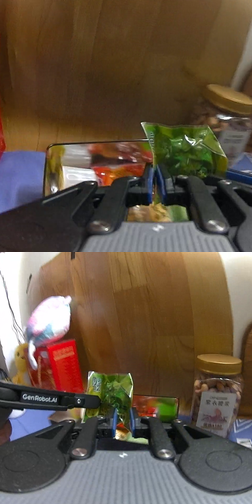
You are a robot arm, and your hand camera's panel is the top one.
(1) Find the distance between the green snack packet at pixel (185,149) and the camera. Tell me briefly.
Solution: It's about 16.0 centimetres away.
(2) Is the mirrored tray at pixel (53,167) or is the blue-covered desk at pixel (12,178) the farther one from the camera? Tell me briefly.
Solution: The blue-covered desk, I'd say.
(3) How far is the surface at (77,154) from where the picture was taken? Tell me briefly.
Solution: The surface at (77,154) sits about 22.8 centimetres away.
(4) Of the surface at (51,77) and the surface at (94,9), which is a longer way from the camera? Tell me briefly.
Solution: That would be the surface at (51,77).
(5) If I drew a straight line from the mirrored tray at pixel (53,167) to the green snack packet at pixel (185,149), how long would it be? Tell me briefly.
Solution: Roughly 13.8 centimetres.
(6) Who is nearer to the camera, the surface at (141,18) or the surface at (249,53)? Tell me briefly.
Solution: That would be the surface at (141,18).
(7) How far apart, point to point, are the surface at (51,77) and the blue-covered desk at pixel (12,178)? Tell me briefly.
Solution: About 16.4 centimetres apart.
